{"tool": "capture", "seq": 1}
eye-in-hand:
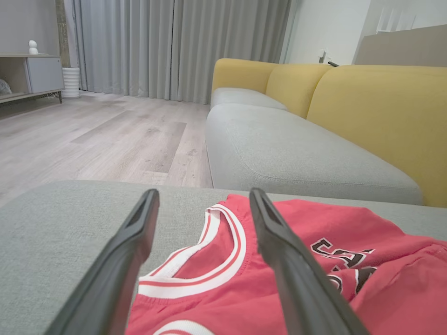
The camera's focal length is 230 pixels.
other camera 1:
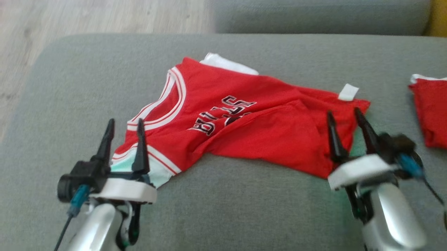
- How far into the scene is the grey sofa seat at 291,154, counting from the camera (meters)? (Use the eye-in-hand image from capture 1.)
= 0.70
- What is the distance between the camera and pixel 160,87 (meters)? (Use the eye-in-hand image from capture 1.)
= 3.44
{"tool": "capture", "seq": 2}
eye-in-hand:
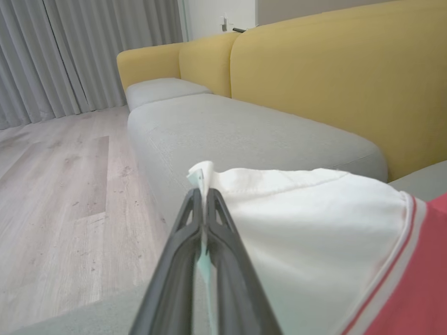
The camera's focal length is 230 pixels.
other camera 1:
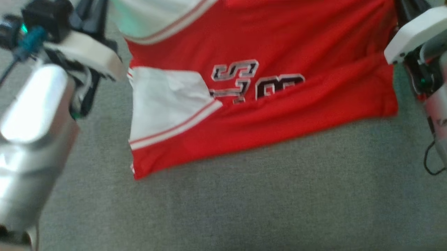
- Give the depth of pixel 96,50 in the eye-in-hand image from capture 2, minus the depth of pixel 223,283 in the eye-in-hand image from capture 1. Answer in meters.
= 2.56
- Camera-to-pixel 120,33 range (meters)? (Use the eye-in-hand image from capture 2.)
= 2.81
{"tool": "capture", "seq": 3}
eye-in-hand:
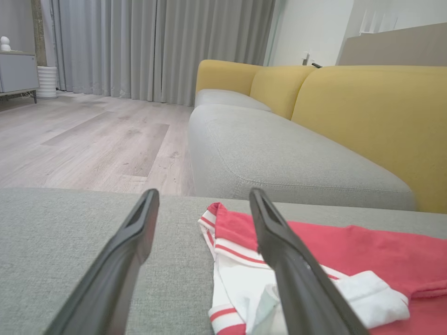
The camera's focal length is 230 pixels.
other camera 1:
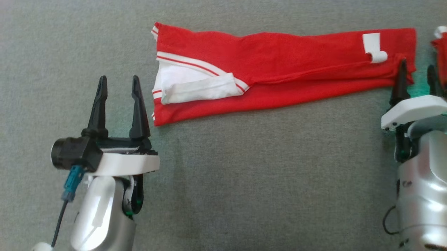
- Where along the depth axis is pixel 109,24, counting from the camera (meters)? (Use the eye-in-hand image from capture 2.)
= 2.73
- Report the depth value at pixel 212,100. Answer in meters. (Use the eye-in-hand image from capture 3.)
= 1.81
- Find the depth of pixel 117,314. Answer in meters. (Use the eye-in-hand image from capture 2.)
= 0.23
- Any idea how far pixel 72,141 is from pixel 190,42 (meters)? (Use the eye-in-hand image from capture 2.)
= 1.39
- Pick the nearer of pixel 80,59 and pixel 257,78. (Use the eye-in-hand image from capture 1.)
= pixel 257,78
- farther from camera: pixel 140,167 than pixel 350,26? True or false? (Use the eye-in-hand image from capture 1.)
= false
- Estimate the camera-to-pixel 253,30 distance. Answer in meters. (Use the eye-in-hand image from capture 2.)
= 1.23
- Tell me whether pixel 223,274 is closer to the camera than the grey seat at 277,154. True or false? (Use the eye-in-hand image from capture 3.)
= true
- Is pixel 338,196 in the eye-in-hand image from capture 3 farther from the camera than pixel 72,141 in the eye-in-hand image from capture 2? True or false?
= false
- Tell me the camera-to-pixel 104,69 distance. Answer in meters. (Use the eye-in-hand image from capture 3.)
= 3.14
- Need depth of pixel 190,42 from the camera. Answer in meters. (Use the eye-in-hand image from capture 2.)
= 2.09
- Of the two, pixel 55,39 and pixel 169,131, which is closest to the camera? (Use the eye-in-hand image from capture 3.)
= pixel 169,131
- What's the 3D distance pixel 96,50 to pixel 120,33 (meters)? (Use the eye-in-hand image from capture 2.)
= 0.36
